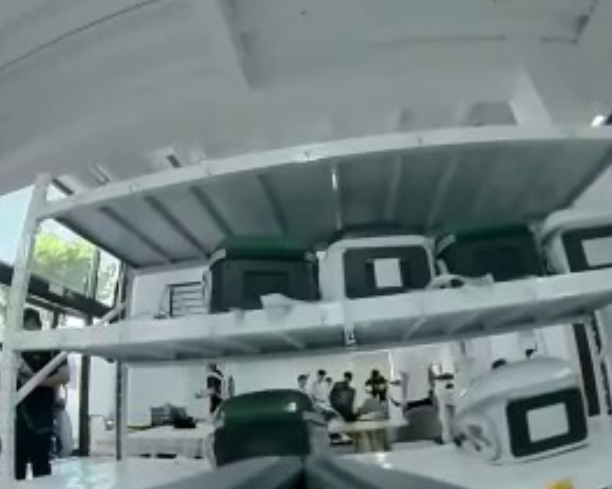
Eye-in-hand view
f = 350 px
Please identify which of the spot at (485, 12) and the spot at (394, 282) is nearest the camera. The spot at (394, 282).
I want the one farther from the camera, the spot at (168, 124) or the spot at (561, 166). It's the spot at (168, 124).
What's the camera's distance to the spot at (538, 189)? About 115.4cm.
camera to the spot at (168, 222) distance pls Close to 119.3cm.
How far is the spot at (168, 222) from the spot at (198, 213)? About 12.8cm, straight-line.
